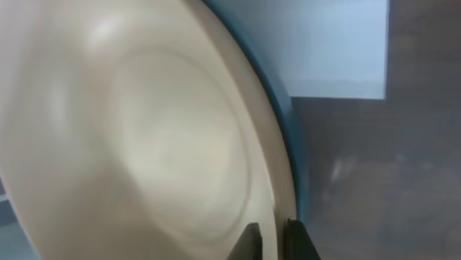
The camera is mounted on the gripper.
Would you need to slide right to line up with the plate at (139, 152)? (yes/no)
no
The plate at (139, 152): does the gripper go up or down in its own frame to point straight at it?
down
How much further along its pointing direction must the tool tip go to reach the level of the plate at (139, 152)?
109 millimeters
